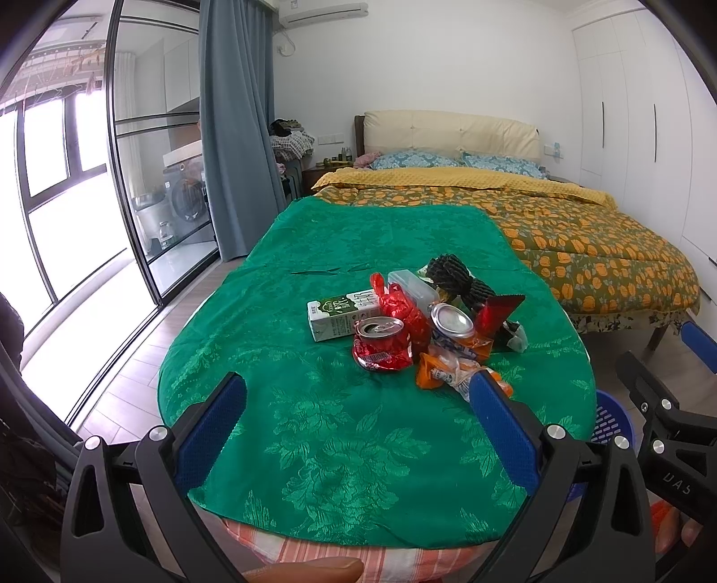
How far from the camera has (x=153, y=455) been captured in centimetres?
5.2

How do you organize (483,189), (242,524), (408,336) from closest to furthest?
(242,524), (408,336), (483,189)

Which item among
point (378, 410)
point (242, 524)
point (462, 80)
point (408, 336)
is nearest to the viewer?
point (242, 524)

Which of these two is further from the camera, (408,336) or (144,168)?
(144,168)

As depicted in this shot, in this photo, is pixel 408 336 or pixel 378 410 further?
pixel 408 336

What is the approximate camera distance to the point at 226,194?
5.343 ft

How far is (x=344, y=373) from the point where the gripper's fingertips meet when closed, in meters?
0.202

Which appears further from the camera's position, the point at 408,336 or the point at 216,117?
the point at 216,117

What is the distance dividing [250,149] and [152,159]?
148.3 centimetres

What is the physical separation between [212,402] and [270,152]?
2271mm

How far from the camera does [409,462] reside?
22.0 centimetres

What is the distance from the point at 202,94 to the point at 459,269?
6.310 feet

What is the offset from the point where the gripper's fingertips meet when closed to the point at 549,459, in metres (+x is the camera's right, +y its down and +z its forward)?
(0.054, 0.009, -0.077)

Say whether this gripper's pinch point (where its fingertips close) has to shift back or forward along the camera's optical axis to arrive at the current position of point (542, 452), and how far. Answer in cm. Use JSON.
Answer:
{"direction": "back", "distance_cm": 7.3}

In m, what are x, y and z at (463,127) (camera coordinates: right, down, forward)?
(0.932, -1.530, 1.938)

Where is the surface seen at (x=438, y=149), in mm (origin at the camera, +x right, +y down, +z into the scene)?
(705, -1328, 2063)

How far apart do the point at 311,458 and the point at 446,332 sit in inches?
7.44

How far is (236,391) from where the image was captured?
0.330ft

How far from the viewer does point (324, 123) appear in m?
2.264

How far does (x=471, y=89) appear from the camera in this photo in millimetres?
1809

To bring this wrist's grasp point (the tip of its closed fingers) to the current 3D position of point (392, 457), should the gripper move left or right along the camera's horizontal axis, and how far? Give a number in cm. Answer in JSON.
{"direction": "right", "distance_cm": 3.3}

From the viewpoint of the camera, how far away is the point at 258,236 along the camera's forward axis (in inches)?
75.80

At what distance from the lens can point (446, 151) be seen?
6.757ft

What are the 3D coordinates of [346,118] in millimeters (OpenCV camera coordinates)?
(-105, -1746, 2203)

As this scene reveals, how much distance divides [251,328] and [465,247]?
50.9 cm

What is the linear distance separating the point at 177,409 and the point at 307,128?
108.92 inches

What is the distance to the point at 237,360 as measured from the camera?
1.149ft
